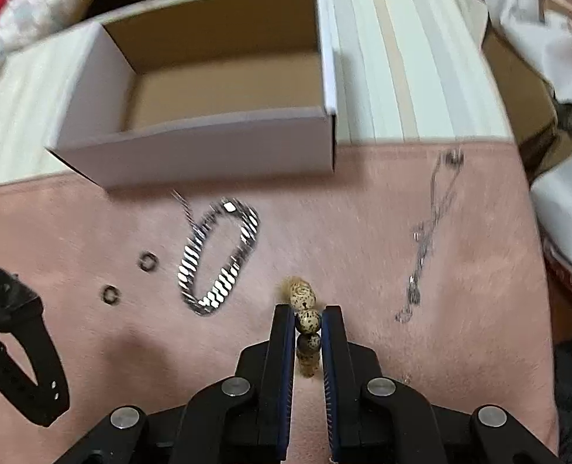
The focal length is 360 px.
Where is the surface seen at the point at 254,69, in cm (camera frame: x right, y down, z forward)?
(-2.7, -13.1, 27.1)

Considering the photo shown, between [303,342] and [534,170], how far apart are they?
73.4 centimetres

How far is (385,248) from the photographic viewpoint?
22.1 centimetres

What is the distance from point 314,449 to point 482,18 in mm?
458

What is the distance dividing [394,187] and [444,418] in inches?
7.31

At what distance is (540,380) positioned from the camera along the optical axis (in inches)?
7.11

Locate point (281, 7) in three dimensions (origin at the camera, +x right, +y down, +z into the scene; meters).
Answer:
(-0.005, -0.166, 0.230)

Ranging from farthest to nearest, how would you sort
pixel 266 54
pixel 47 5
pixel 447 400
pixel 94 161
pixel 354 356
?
1. pixel 47 5
2. pixel 266 54
3. pixel 94 161
4. pixel 447 400
5. pixel 354 356

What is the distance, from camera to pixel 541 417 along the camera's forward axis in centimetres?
17.3

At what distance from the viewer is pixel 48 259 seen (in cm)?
25.0

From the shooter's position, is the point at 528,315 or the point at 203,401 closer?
the point at 203,401

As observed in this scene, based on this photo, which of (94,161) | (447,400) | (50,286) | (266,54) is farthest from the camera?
(266,54)

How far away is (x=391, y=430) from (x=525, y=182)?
0.771 feet

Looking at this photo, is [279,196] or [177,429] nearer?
[177,429]

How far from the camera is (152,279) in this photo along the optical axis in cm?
23.4

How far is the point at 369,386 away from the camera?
7.3 centimetres

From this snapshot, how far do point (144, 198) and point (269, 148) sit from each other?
10.8cm

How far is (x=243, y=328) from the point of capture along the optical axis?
21.7 cm

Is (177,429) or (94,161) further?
(94,161)

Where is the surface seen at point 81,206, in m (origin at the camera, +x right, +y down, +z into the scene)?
(-0.167, -0.020, 0.259)

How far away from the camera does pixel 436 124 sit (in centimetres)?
24.0

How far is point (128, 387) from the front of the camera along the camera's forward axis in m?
0.213
